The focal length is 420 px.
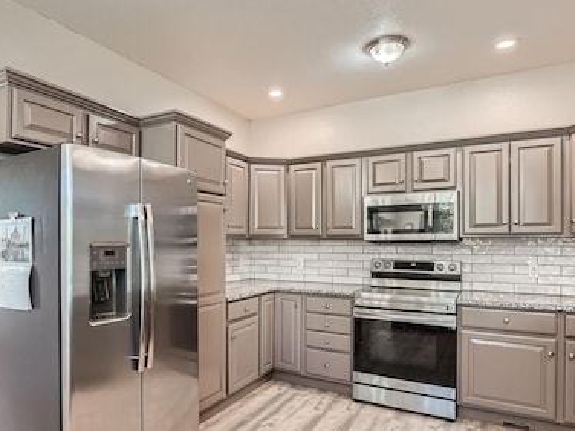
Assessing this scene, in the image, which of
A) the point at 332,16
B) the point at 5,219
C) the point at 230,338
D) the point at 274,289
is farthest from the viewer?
the point at 274,289

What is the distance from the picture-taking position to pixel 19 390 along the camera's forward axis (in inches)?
75.5

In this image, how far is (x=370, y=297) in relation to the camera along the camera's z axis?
3.71 meters

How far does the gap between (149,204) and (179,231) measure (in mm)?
323

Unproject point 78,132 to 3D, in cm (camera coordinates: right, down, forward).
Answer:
(-130, -51, 251)

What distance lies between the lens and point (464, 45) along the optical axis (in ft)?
11.0

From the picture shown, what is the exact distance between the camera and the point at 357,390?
3.67 metres

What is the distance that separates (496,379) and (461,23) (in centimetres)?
251

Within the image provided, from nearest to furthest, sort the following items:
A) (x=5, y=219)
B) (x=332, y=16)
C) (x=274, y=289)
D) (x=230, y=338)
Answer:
(x=5, y=219) → (x=332, y=16) → (x=230, y=338) → (x=274, y=289)

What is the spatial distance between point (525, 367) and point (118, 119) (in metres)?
3.35

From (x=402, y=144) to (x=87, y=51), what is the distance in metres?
2.84

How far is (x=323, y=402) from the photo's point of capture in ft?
11.9

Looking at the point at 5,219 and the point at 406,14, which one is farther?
the point at 406,14

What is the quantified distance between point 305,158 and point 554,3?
2.21 meters

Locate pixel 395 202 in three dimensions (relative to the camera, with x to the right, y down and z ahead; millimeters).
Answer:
(934, -105, 3970)

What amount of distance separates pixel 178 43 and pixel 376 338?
2829mm

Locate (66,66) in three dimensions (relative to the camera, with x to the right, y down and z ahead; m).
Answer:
(-1.53, -1.02, 2.80)

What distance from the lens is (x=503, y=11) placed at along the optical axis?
2909 millimetres

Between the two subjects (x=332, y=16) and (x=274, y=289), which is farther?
(x=274, y=289)

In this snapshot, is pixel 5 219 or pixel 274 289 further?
pixel 274 289

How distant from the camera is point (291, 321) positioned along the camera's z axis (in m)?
4.02

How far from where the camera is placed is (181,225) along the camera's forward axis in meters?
2.54

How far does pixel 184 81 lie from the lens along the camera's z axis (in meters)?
3.87
